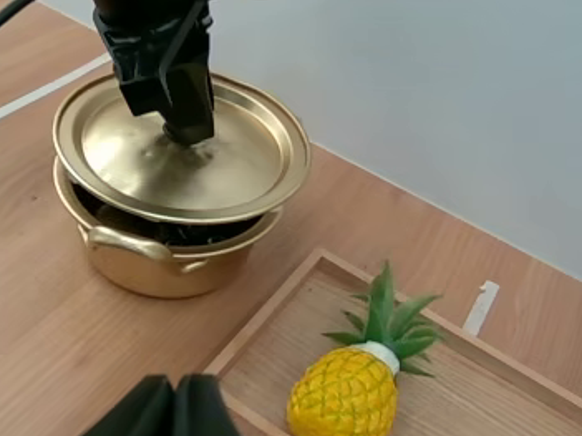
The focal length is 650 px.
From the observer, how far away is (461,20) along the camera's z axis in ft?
1.653

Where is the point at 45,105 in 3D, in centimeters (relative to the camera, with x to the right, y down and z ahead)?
(-23.2, -10.7, 59.6)

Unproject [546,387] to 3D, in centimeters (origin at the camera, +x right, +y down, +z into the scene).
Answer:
(17.4, 11.6, 44.5)

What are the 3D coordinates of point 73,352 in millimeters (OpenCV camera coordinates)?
(-142, 88, 411)

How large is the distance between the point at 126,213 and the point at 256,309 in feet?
0.418

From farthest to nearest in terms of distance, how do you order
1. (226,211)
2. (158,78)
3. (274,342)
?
(274,342), (226,211), (158,78)

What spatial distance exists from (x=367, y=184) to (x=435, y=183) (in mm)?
62

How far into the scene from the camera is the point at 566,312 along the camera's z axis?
1.763ft

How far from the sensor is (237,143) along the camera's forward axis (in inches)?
17.42

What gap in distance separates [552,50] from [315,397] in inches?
12.25

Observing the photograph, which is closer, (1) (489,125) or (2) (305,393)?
(2) (305,393)

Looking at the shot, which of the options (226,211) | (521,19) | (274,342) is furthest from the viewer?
(521,19)

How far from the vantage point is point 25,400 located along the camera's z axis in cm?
38.0

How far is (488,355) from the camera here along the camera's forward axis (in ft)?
1.499

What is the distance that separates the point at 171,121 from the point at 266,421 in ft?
0.625

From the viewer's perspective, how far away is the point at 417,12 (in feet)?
1.703

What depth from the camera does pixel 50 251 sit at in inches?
18.50

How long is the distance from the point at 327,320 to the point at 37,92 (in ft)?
1.194

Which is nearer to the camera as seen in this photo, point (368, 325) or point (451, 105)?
point (368, 325)

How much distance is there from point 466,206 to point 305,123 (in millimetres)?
171

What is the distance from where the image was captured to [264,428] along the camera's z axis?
375 millimetres

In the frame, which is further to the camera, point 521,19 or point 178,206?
point 521,19

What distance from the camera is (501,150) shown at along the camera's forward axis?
21.45 inches
